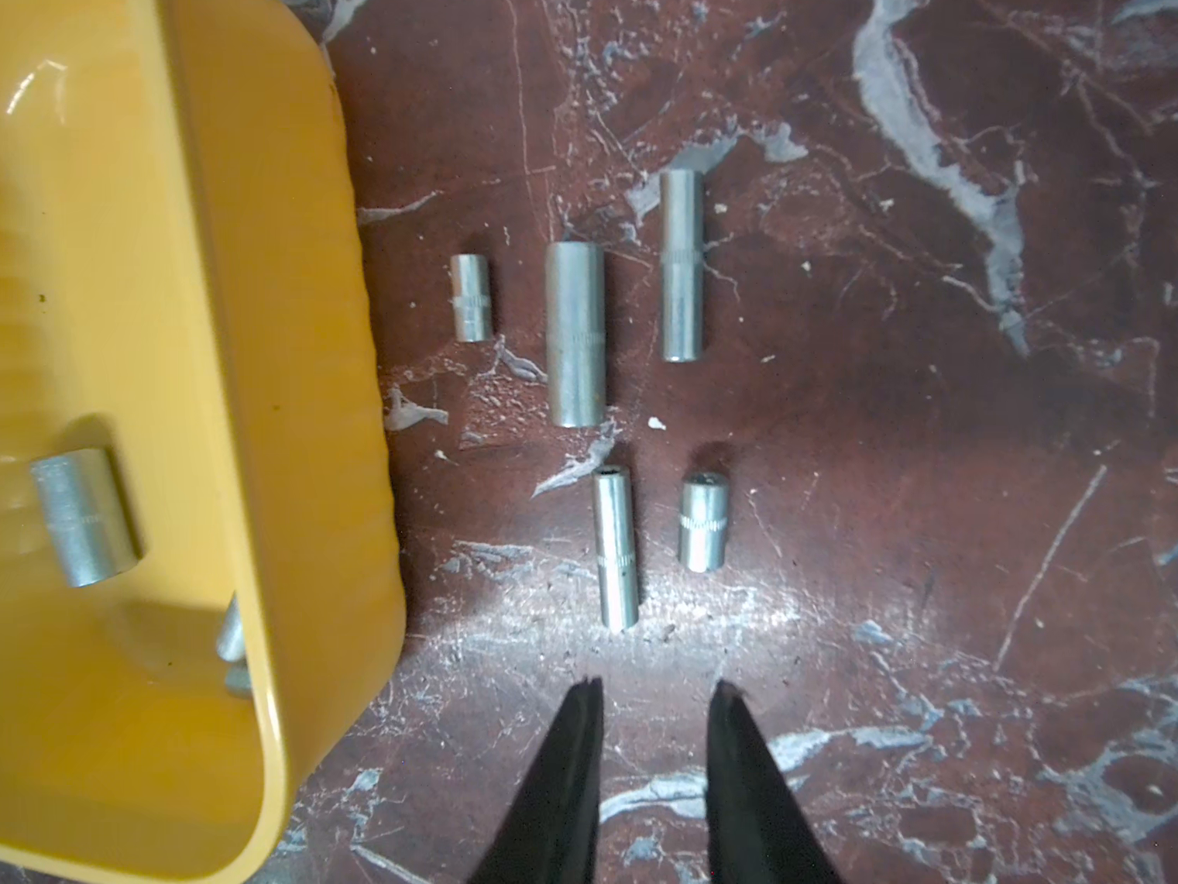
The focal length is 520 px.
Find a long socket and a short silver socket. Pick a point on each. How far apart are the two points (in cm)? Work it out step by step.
Long socket: pixel (576, 262), depth ≈ 14.3 cm
Short silver socket: pixel (705, 488), depth ≈ 14.8 cm
Offset across the image ≈ 6.8 cm
Depth offset = 14.8 − 14.3 = 0.5 cm
Straight-line distance = √(offset across the image² + depth offset²) = √(6.8² + 0.5²) = 6.8 cm
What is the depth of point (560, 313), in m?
0.146
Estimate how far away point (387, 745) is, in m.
0.203
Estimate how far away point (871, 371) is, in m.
0.146
